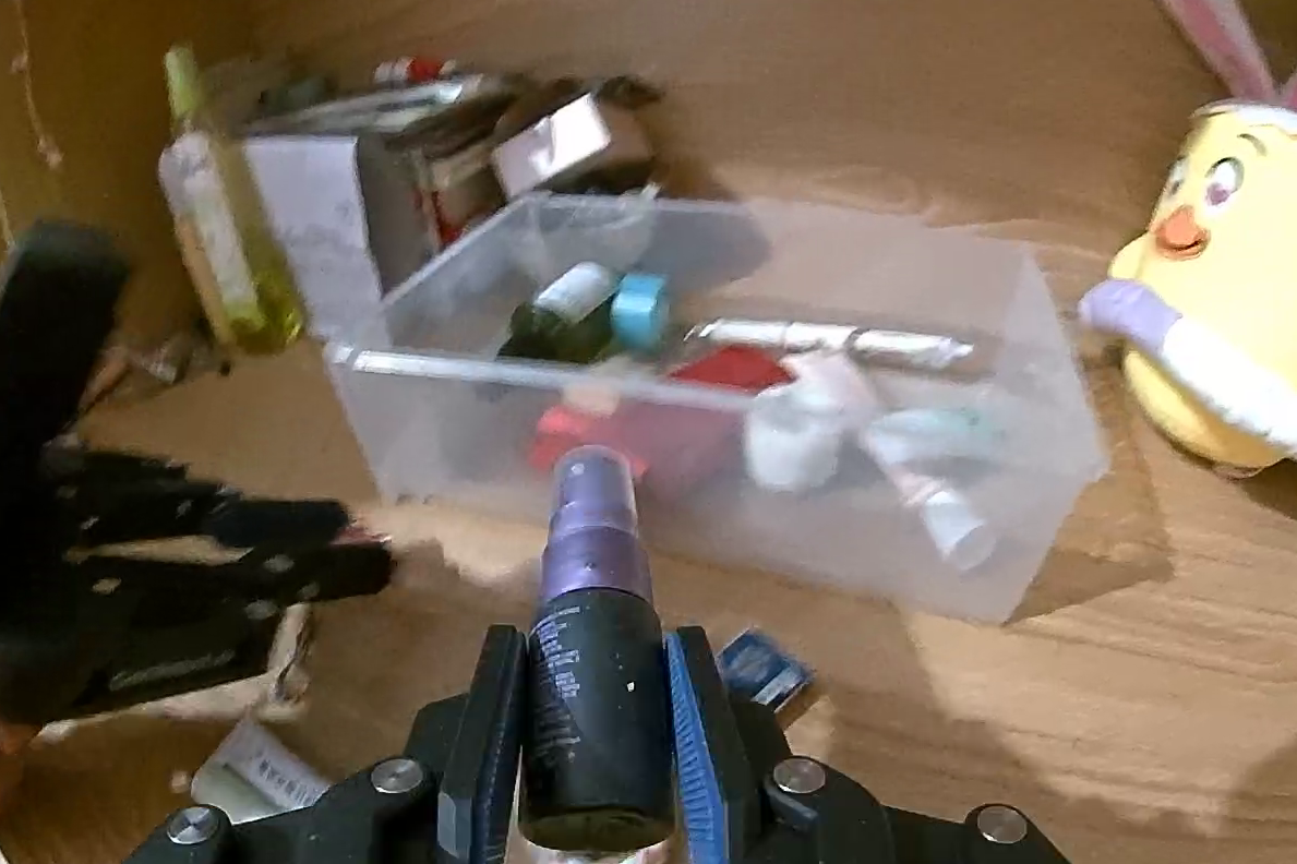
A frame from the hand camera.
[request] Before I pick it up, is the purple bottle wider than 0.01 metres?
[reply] yes
